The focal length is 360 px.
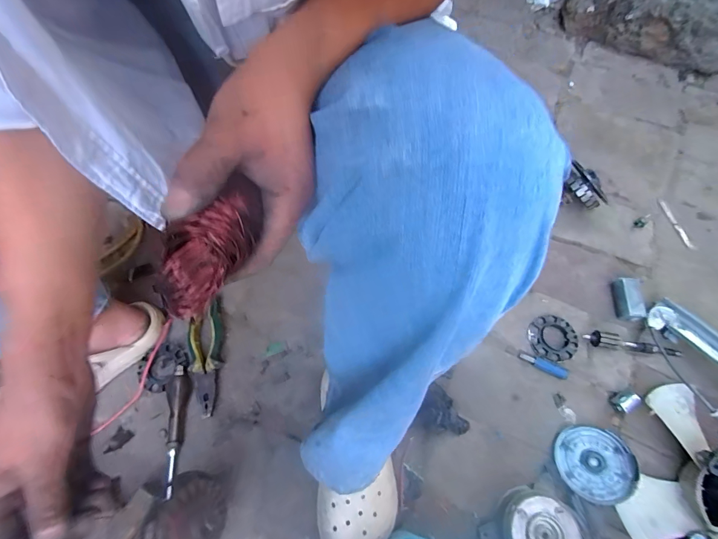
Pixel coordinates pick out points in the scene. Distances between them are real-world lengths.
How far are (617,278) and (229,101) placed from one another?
2.193 feet

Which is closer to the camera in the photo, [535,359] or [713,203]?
[535,359]

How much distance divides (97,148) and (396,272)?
17.9 centimetres

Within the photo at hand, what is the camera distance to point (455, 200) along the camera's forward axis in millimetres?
150

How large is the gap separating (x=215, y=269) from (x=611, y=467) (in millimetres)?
591

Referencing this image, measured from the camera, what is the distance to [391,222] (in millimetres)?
165

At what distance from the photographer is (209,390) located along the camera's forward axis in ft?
1.827

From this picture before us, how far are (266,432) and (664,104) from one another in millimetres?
1078

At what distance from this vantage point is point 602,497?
48.6 centimetres

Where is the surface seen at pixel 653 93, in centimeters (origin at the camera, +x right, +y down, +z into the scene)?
(68.4, -40.9, 84.5)

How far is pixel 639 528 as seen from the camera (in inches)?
18.11

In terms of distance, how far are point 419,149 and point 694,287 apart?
0.732m

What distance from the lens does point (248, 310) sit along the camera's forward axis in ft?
2.041

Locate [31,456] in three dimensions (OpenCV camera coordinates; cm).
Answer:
(-21.3, 12.2, 23.7)

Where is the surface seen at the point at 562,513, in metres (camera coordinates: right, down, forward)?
(0.256, 0.306, 0.456)

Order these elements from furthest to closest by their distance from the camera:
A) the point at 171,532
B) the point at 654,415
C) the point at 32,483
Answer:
the point at 654,415
the point at 171,532
the point at 32,483

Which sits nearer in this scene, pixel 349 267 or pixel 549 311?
pixel 349 267

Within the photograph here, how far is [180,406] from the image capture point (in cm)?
55.4

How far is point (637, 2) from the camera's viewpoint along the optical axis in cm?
77.0

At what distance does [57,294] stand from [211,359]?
0.317 meters

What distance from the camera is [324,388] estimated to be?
54.5 cm

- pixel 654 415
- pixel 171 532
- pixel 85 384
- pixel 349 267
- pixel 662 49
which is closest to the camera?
pixel 349 267

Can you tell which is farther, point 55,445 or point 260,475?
point 260,475
